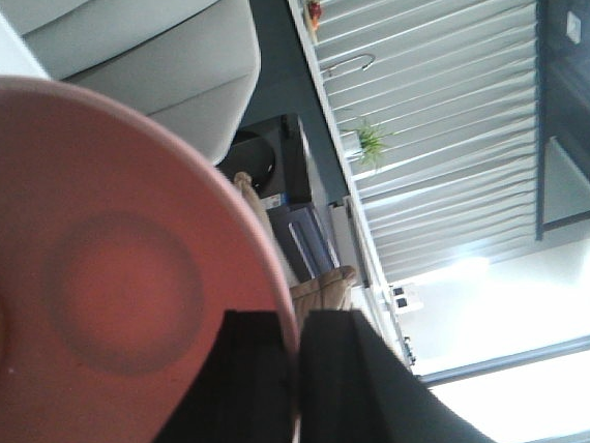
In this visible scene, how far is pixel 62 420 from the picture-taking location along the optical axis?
156 mm

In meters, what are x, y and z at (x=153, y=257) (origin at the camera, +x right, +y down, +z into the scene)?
(-0.043, 0.011, 0.156)

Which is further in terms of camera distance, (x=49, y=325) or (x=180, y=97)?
(x=180, y=97)

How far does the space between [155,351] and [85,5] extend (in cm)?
86.7

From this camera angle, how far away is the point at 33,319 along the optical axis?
0.529ft

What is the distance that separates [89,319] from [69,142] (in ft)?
0.200

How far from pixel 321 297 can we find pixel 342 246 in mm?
646

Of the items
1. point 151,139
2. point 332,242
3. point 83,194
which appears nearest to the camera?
point 151,139

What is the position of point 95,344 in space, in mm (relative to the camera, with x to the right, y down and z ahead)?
(-64, 39, 164)

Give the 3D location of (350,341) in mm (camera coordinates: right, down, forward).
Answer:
(11, 23, 100)

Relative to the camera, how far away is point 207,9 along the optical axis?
0.970 metres

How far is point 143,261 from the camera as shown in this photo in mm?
156

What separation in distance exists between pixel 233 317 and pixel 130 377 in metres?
0.075

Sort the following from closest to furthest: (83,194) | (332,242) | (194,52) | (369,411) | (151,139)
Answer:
(369,411), (151,139), (83,194), (194,52), (332,242)

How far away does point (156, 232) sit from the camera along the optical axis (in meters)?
0.152

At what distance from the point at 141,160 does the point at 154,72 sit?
0.924 metres

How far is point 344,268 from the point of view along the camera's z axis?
5.244 feet

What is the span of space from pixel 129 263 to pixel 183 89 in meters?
0.910

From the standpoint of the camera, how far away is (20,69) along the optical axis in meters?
0.466

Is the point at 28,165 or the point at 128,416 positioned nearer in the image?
the point at 28,165

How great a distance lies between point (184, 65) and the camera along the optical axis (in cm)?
99.2

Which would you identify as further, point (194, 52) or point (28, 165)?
point (194, 52)

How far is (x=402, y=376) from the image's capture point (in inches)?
3.33
